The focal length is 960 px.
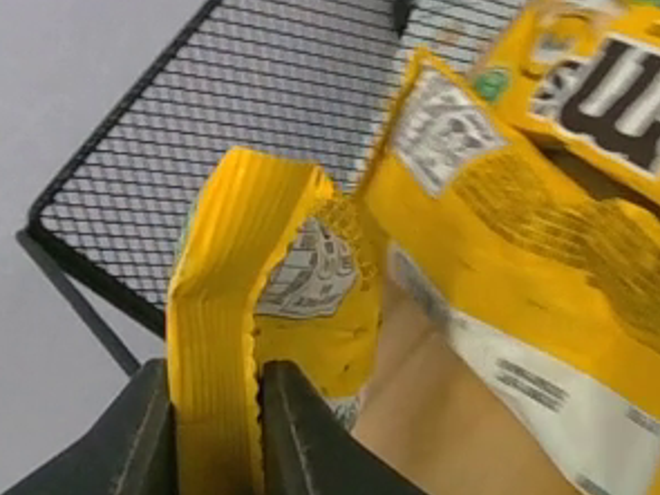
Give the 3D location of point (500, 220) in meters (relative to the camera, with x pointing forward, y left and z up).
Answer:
(0.223, -0.038, 0.006)

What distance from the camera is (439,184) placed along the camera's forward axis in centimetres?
23.5

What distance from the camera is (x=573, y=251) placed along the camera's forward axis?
213 millimetres

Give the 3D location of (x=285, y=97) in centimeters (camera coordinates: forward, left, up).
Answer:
(55.5, 2.7, 8.6)

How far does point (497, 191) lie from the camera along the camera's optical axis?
0.225 m

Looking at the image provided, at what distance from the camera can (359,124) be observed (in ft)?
1.816

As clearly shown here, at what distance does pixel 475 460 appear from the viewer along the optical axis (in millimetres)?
231

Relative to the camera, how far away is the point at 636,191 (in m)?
0.223

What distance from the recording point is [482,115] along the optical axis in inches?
9.32

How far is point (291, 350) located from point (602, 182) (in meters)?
0.104

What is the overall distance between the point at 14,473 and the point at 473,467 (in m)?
0.272

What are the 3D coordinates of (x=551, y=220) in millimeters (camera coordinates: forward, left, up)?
(217, -48, 6)

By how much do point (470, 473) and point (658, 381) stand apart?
51 mm

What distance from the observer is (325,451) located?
0.334 feet

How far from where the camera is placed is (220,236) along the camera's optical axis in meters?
0.128

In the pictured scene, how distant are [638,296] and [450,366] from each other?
0.056m

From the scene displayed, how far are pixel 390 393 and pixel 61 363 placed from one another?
24.0 cm
